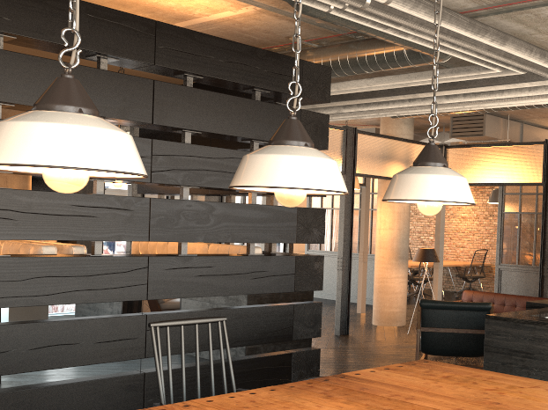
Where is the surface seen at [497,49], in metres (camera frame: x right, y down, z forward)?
(1.53, -1.11, 5.02)

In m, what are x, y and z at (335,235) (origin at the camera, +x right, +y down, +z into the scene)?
(1.17, 0.58, 14.39)

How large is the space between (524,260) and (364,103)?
458 centimetres

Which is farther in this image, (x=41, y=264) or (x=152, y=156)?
(x=152, y=156)

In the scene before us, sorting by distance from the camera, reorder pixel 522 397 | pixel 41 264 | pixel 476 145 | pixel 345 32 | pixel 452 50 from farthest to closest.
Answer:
pixel 476 145 > pixel 345 32 > pixel 452 50 > pixel 41 264 > pixel 522 397

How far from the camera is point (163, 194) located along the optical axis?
7540 mm

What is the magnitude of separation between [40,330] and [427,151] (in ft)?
9.75

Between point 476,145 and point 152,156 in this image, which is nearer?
point 152,156

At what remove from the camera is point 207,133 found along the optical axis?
558cm

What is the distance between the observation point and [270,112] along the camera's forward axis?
19.1 feet

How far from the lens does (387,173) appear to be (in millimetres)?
10280

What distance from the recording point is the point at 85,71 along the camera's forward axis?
16.4 feet

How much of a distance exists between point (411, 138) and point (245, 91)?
5215mm

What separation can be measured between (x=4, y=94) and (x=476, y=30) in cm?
274

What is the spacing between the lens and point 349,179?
9836 millimetres

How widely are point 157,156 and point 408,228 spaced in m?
6.12

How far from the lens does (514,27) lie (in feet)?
18.7

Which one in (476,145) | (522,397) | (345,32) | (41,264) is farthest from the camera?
(476,145)

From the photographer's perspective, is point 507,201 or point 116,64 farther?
point 507,201

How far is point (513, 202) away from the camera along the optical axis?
11151 millimetres

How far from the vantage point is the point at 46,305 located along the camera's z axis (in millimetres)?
4916

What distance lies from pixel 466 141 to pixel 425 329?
5.19m

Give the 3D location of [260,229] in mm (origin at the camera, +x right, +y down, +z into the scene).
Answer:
(-84, 184, 5773)
